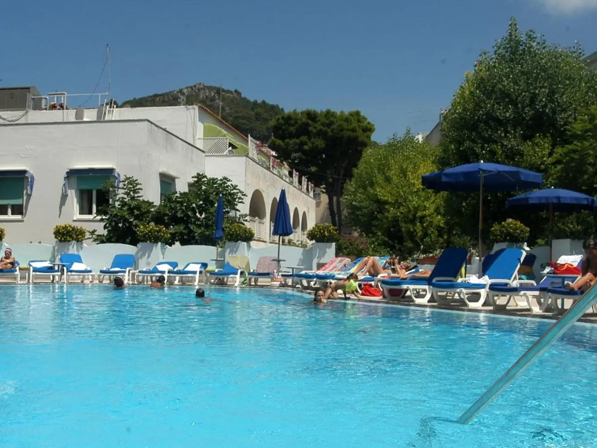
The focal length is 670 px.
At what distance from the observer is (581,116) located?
1933cm

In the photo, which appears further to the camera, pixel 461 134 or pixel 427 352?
pixel 461 134

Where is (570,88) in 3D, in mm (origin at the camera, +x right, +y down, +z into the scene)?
(8221, -4085, 20318)

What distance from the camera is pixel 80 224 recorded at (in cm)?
2512

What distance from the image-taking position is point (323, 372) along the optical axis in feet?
20.8

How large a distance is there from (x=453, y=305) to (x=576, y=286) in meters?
3.20

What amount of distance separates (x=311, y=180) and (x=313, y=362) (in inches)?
1876

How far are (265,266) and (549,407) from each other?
51.4 feet

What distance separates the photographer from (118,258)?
2029cm

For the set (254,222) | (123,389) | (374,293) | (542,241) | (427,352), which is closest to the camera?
(123,389)

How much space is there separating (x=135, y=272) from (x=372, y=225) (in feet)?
45.6

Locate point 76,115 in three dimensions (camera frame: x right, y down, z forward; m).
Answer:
(-9.48, -4.61, 28.82)

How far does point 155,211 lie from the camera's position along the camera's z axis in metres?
23.8

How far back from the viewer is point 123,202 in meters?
23.7

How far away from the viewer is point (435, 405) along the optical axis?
5.07 metres

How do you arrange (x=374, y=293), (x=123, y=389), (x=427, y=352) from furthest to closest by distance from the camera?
(x=374, y=293)
(x=427, y=352)
(x=123, y=389)

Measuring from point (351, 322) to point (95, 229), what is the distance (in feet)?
55.1

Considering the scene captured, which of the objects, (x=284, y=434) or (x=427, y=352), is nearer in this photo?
(x=284, y=434)

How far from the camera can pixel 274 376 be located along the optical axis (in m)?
6.11

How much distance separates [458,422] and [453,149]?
18.2 metres

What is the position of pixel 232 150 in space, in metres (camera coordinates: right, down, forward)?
(-3.22, -3.57, 32.79)

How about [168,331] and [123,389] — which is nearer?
[123,389]

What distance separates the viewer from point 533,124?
66.8 feet
